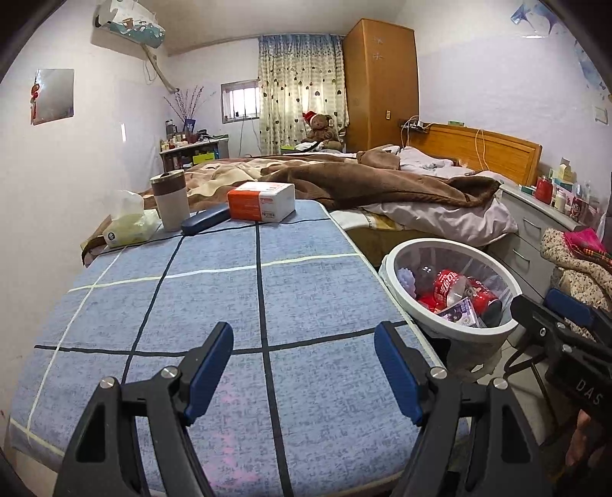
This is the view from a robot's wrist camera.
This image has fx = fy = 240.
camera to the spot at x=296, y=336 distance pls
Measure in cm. 23.7 cm
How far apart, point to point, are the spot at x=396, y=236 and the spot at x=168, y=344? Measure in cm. 75.9 cm
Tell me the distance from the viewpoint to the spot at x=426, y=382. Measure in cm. 6.7 cm
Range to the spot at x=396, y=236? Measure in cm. 78.0 cm
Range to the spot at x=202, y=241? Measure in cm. 43.1 cm
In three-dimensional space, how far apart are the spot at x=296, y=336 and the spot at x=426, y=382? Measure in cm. 18.1 cm
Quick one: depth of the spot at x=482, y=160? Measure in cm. 104.9 cm
